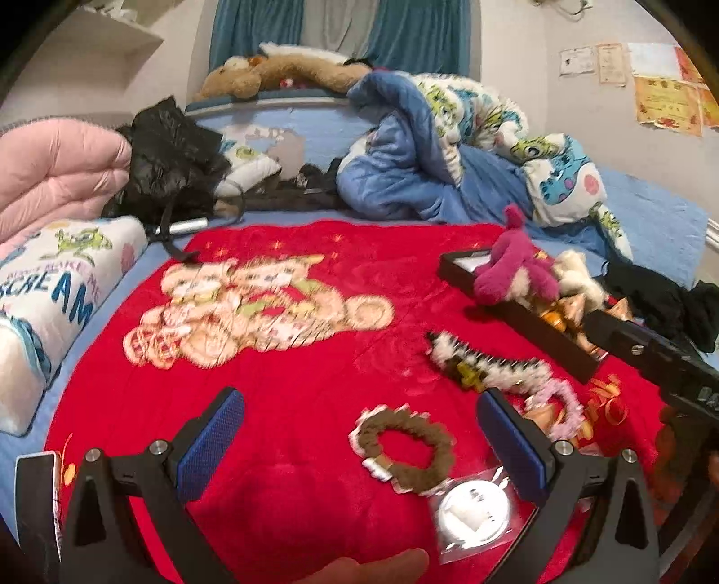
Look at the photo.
What's the z-distance of the spot at (x=382, y=380) from the camera, in mm? A rough figure will do. Return JSON.
=> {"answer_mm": 247}
Tell me the distance from the viewpoint to the bagged badge at pixel (x=473, y=510). Measure in mm. A rough figure will do. Return JSON.
=> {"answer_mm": 137}
need distance the bagged badge at pixel (x=473, y=510) to the spot at (x=205, y=478)
Measure in mm. A rough figure will do. Return JSON.
=> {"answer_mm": 168}
What's the depth to the spot at (x=290, y=101), in mm? A rough figure will do. Return JSON.
=> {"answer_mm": 951}
how far away is the spot at (x=296, y=341) from the camera in this shot
Measure in mm. A rough figure will do. Return JSON.
=> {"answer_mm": 285}
